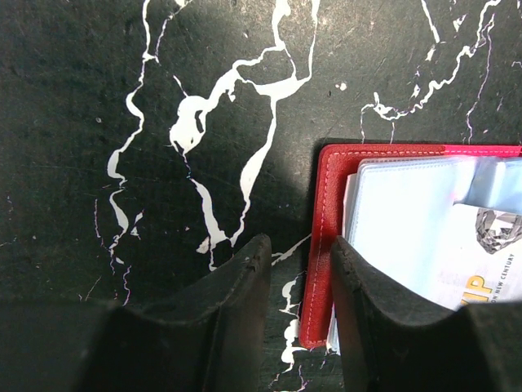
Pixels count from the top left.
Input: Which gripper side, left or right, should face the white credit card @ <502, 249> for a sideways push, as the camera sees it?
Output: right
Input: Going by the picture, should the red card holder @ <340, 159> be shifted right or left to make it less off-centre?
Output: left
